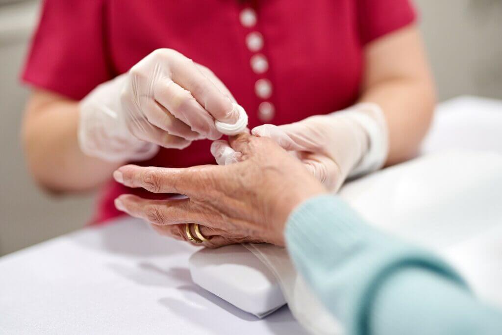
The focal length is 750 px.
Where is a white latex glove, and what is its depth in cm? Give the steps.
Pixel: (327, 142)
Endpoints: (211, 150), (388, 140)
Apparent size = √((388 - 211)² + (150 - 140)²) = 177 px
Real size ≈ 16.5 cm
Depth = focal length × real size / apparent size = 750 × 16.5 / 177 = 69.9 cm
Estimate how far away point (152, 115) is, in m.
0.669
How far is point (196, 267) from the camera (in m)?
0.647
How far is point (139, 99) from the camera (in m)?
0.677
